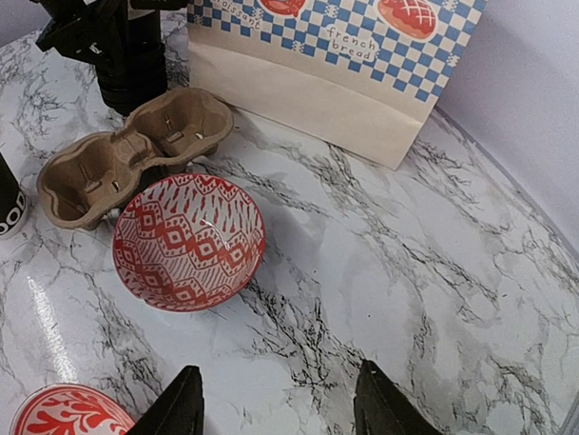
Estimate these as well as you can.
depth of the spot at pixel (174, 158)
Answer:
Somewhere near 0.287 meters.
Given the spot at pixel (91, 164) and the spot at pixel (413, 26), return the one closer to the camera.
Answer:
the spot at pixel (413, 26)
For the spot at pixel (20, 157) and the spot at pixel (13, 189), whose distance to the camera is larger?
Answer:
Farther: the spot at pixel (20, 157)
How far is the spot at pixel (13, 189) to the spot at pixel (20, 157)?
Answer:
My estimate is 0.112 meters.
Is it more than 0.6 meters from the camera to the spot at pixel (320, 232)? Answer yes or no.
Answer:
No
what is distance of the spot at pixel (285, 255) to the camera
Answer:
0.298 meters, roughly.
